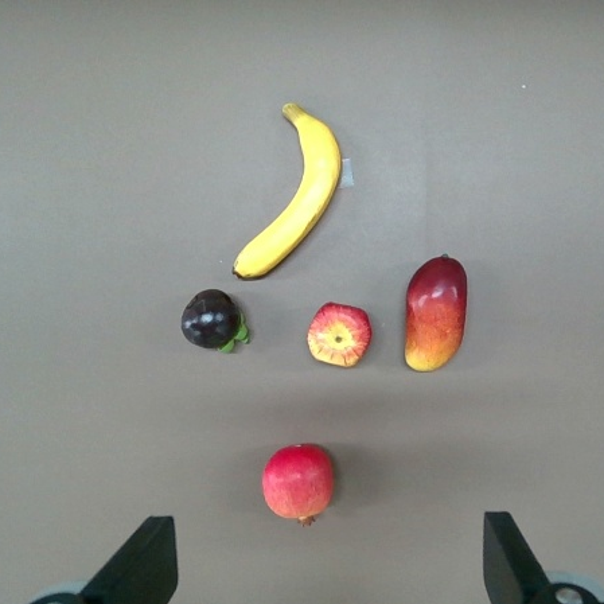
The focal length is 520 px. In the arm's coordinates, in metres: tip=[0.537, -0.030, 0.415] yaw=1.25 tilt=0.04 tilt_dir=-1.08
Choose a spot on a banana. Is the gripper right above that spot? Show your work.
Banana: pixel (288, 229)
Going straight down, the gripper lands at: (366, 346)
Error right in the picture: about -0.080 m
Error up in the picture: about 0.123 m
Picture right, in the arm's axes = (cos(yaw), sin(yaw)) = (cos(1.25), sin(1.25)) = (0.315, 0.949)
Picture up, in the arm's axes = (-sin(yaw), cos(yaw)) = (-0.949, 0.315)
Move = error right * picture right + error up * picture up = -0.080 * (0.315, 0.949) + 0.123 * (-0.949, 0.315) = (-0.142, -0.037) m
Target = tip + move = (0.537, -0.030) + (-0.142, -0.037) = (0.395, -0.067) m
Distance to move = sqrt((-0.142)^2 + (-0.037)^2) = 0.147 m
Lined up (within 0.02 m)? 0.147 >= 0.02, so no
